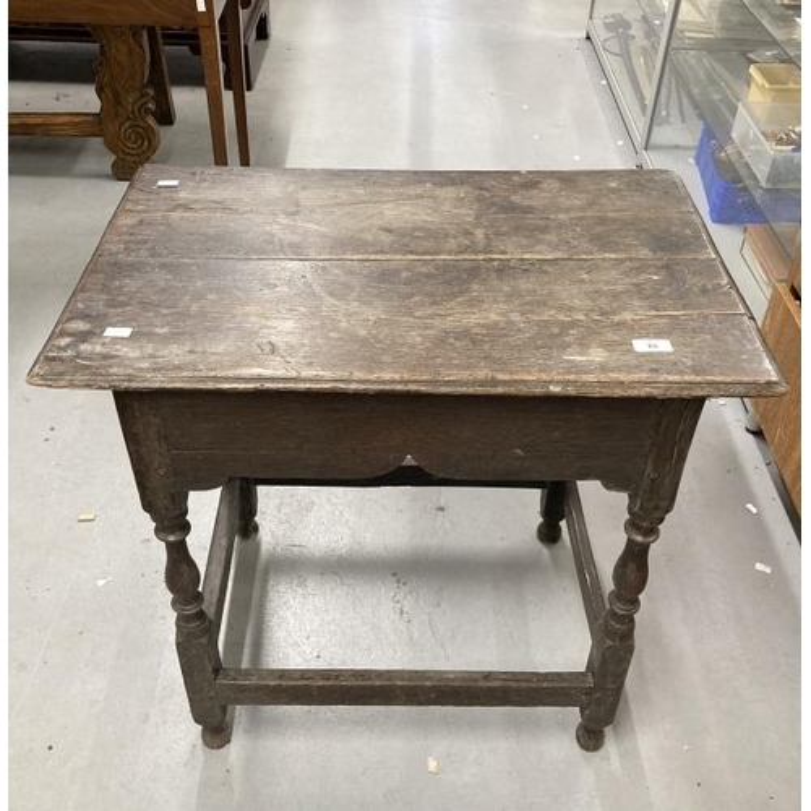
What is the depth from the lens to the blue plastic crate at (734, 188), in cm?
266.8
